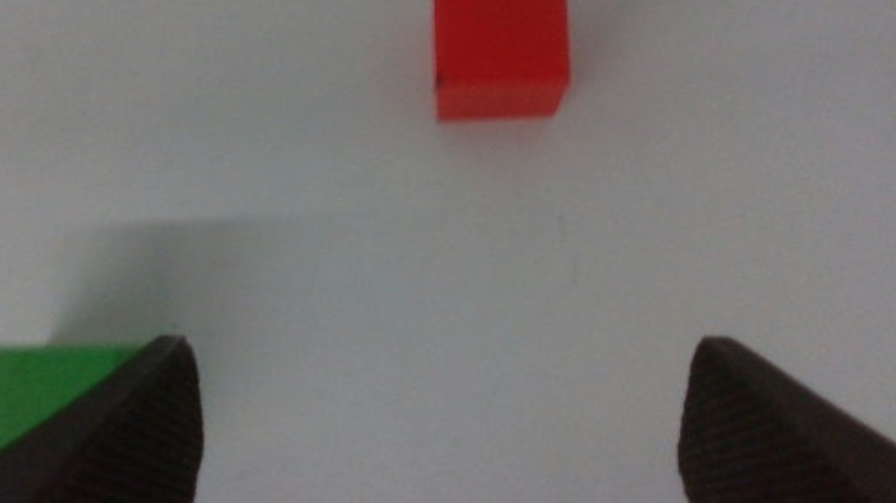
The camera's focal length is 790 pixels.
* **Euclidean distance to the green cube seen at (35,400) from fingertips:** 0.201 m.
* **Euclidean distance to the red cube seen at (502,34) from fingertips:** 0.195 m.
